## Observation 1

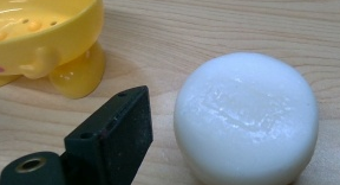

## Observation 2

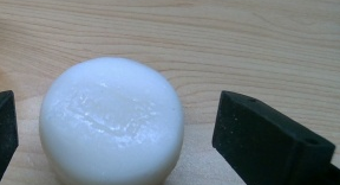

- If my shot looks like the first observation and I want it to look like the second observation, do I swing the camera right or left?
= right
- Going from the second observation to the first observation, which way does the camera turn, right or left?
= left
